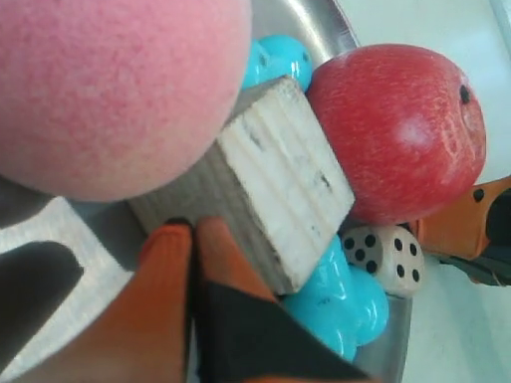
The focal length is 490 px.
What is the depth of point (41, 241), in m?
0.134
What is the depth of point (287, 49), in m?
0.206
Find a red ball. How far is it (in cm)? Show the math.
Pixel: (396, 108)
Edge pixels: (372, 46), (434, 211)
Size in the image = sqrt((434 - 372)^2 + (211 - 46)^2) = 176 px
Actual size: about 7.3 cm
Depth = focal length * actual size / size in the image = 490 * 7.3 / 176 = 20.3 cm
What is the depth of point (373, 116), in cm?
19.2
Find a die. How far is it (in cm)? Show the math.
Pixel: (387, 253)
Edge pixels: (355, 228), (421, 280)
Size in the image = sqrt((421 - 355)^2 + (280 - 228)^2) = 84 px
Actual size: about 3.7 cm
Depth = focal length * actual size / size in the image = 490 * 3.7 / 84 = 21.6 cm
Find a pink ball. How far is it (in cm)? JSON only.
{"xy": [69, 39], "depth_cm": 8.3}
